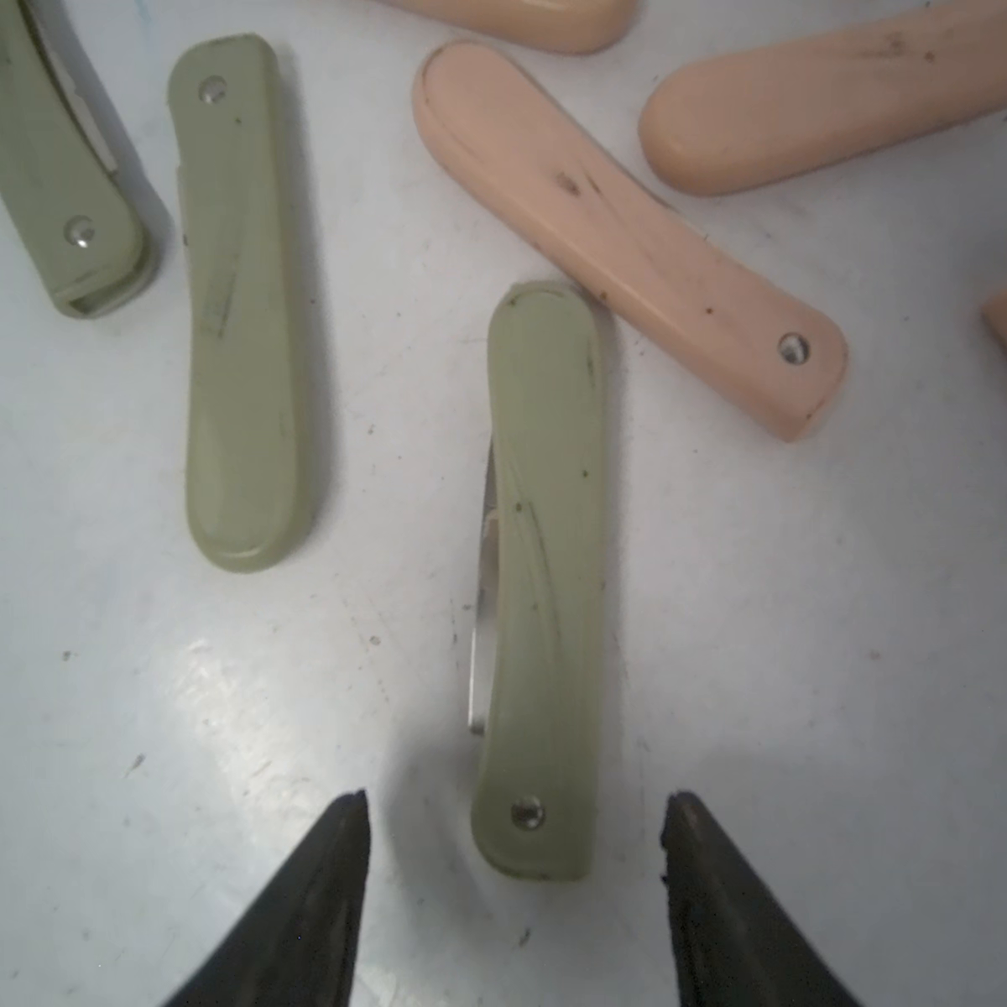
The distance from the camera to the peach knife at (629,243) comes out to 105 millimetres.
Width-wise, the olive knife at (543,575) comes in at 23 millimetres.
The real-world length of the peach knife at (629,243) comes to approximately 98 millimetres.
